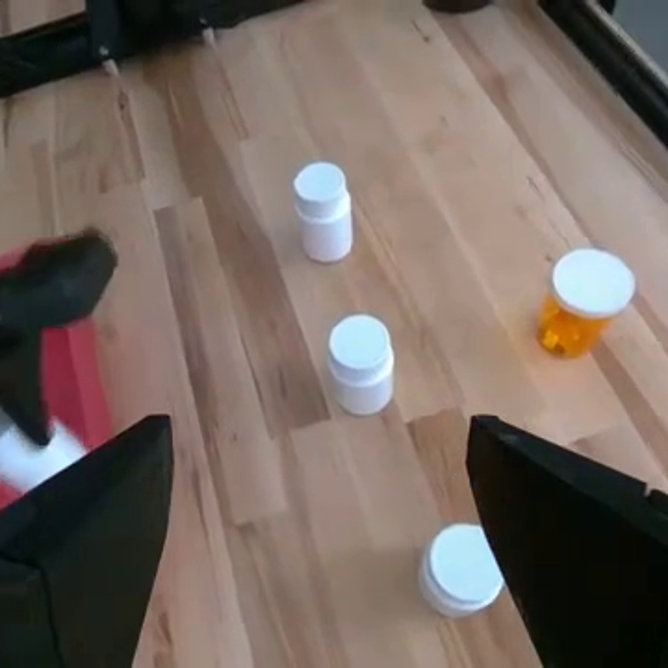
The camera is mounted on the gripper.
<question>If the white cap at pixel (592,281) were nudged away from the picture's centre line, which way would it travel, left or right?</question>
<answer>Right.</answer>
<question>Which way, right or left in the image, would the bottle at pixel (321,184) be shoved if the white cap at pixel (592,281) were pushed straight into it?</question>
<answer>Left.</answer>
